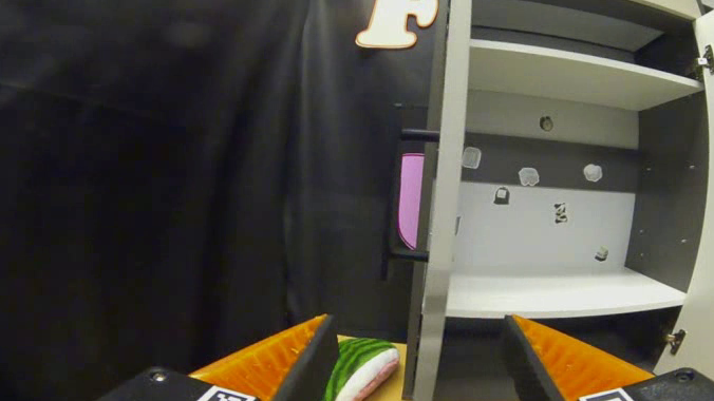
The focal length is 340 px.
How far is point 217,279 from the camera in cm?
67.1

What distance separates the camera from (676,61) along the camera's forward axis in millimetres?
378

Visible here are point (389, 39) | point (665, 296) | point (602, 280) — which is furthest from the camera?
point (389, 39)

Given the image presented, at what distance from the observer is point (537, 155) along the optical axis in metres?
0.651

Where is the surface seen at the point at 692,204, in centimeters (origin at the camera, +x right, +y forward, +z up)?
(59.1, 38.2, -2.5)

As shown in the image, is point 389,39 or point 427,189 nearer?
point 427,189

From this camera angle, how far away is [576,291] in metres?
0.500

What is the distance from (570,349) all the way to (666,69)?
72.6 cm

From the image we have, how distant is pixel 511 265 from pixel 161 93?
2.595 feet

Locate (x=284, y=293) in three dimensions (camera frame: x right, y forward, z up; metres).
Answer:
(-0.228, 0.984, -0.322)

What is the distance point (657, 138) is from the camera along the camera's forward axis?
19.65 inches

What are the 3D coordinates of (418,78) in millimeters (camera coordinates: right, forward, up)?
(155, 827, 366)

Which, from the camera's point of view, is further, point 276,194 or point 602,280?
point 276,194

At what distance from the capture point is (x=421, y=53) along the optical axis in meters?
0.814

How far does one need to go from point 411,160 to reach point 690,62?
0.696 m

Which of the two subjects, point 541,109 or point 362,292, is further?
point 362,292

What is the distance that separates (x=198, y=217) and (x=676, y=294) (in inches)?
35.67

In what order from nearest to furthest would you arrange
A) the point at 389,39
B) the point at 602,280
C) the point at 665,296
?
1. the point at 665,296
2. the point at 602,280
3. the point at 389,39

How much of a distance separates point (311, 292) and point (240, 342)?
0.296m

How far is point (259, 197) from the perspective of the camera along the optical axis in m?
0.817

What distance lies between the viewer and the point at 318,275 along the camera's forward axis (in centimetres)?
96.1

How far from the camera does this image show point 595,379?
0.076 meters

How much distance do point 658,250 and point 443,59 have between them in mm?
623
